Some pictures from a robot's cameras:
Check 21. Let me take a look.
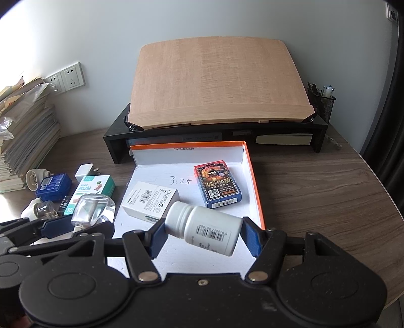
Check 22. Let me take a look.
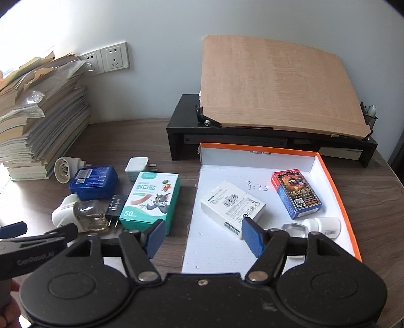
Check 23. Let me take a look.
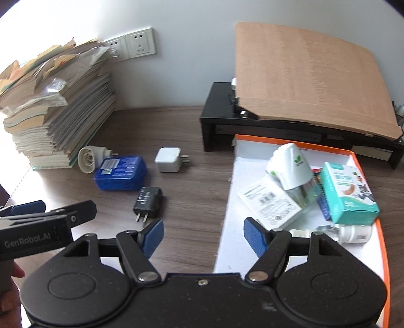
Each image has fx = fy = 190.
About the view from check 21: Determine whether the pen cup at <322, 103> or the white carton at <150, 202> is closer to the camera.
The white carton, I think.
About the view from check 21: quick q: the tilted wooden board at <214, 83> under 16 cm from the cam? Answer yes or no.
no
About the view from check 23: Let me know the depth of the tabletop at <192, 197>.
29.4 cm or so.
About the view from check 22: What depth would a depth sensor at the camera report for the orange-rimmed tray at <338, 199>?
Depth: 22.9 cm.
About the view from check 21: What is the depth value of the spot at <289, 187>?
Roughly 31.6 cm.
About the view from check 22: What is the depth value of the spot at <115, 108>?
Roughly 52.8 cm.
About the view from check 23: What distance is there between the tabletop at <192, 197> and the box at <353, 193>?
24.0 cm or so.
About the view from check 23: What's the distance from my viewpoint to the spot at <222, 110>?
Depth: 32.5 cm.
